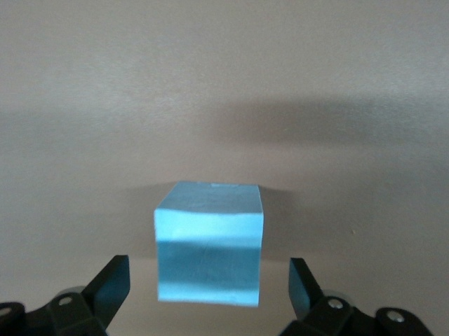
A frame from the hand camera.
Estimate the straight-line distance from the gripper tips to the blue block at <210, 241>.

Approximately 30 mm.

